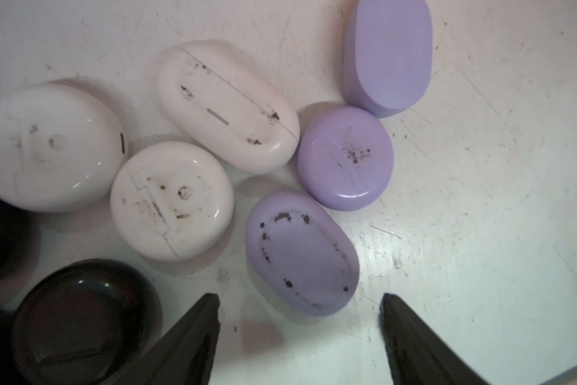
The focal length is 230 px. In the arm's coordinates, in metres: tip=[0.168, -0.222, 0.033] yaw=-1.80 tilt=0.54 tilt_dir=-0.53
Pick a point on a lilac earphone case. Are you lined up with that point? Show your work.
Lilac earphone case: at (389, 33)
Spot straight below the gripper: (299, 307)
Error right in the picture ≈ 0.048 m
Error up in the picture ≈ 0.119 m
Picture right, in the arm's axes = (cos(yaw), sin(yaw)) = (cos(-1.80), sin(-1.80)) = (-0.227, -0.974)
Picture up, in the arm's axes = (-sin(yaw), cos(yaw)) = (0.974, -0.227)
Move = error right × picture right + error up × picture up = 0.048 × (-0.227, -0.974) + 0.119 × (0.974, -0.227) = (0.105, -0.074) m
Goal = tip + move = (0.168, -0.222) + (0.105, -0.074) = (0.273, -0.296) m
Distance to move = √(0.105² + (-0.074)²) = 0.128 m
Lined up (within 0.02 m)? 0.128 ≥ 0.02, so no
